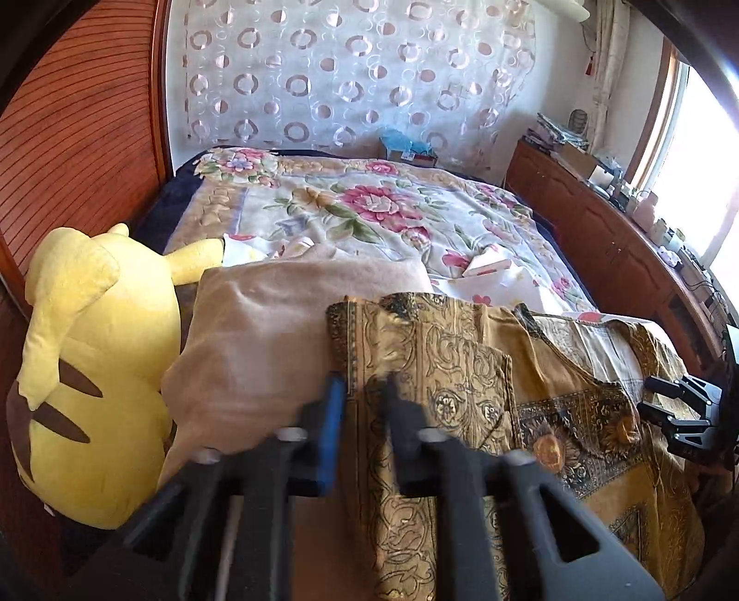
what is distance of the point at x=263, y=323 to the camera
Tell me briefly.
The point at x=263, y=323 appears at a camera distance of 0.142m.
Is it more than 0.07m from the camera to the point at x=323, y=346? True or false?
True.
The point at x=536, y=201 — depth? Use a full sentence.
The distance from the camera to the point at x=536, y=201 comes out to 1.544m.
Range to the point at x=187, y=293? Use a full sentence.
The estimated depth of the point at x=187, y=293 from the camera is 0.367m.
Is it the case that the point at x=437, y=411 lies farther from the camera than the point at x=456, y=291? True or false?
False.
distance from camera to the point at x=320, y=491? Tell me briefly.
The camera depth at the point at x=320, y=491 is 0.064m.
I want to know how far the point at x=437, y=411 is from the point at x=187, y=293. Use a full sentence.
The point at x=187, y=293 lies at a distance from the point at x=437, y=411 of about 0.387m.
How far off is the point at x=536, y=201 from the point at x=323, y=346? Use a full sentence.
From the point at x=323, y=346 to the point at x=536, y=201 it is 1.979m.
